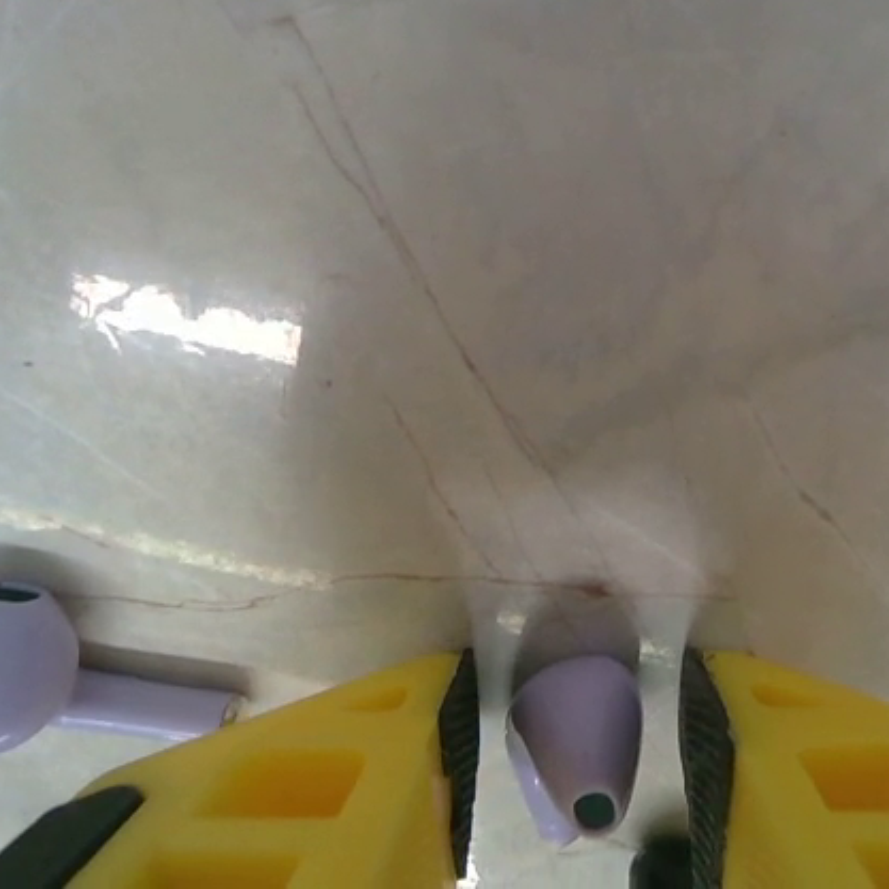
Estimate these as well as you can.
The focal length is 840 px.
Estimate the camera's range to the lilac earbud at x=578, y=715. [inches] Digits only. 3.3
